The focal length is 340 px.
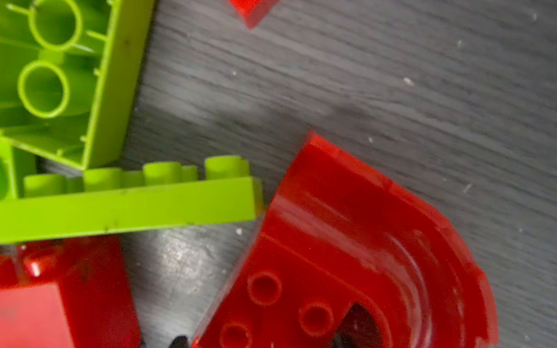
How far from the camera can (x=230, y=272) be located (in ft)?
0.376

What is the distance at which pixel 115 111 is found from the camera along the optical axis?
0.298ft

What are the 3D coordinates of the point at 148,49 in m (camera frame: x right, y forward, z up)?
(-0.040, 0.101, 0.036)

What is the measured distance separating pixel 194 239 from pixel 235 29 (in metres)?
0.064

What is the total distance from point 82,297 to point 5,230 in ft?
0.084

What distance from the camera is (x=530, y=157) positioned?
0.105m

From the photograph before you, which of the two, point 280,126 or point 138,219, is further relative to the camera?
point 280,126

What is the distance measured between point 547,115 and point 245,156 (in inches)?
3.59

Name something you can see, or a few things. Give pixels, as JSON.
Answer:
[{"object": "red arch", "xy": [355, 251]}]

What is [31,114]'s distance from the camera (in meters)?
0.092

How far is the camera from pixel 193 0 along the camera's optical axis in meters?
0.098

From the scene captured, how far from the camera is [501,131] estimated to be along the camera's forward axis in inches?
4.09

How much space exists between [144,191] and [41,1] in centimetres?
5.1

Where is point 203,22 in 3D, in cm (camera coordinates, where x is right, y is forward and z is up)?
(-2.3, 9.9, 4.3)

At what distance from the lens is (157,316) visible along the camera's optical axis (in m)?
0.118

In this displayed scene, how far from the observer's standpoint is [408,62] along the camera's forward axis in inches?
3.96
